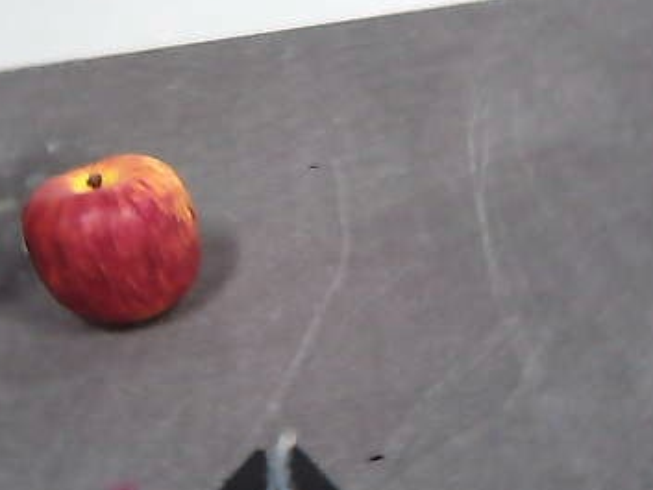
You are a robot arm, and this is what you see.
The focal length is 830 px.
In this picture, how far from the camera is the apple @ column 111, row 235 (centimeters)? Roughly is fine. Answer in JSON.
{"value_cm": 34}
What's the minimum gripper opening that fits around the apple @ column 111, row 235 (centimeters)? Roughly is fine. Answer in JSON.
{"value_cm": 7}
